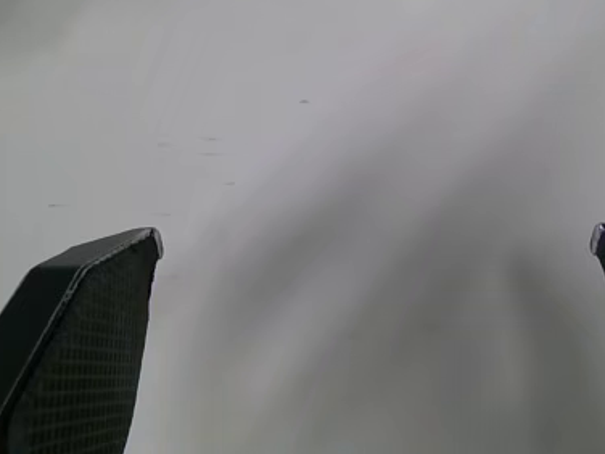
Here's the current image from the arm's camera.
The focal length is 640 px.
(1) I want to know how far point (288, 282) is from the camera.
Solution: 0.161 m
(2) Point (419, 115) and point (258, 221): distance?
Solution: 0.054 m
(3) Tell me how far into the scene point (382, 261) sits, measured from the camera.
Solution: 0.159 m
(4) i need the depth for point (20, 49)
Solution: 0.230 m
